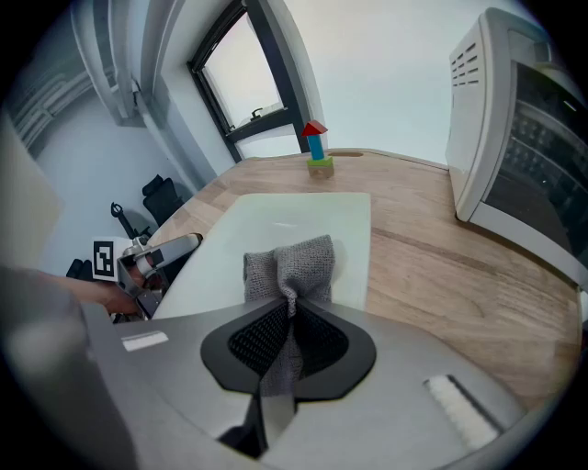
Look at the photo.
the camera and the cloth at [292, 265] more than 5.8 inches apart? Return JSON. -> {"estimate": false}
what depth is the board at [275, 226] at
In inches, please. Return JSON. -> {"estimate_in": 6.6}
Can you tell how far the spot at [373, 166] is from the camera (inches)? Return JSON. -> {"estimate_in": 12.0}
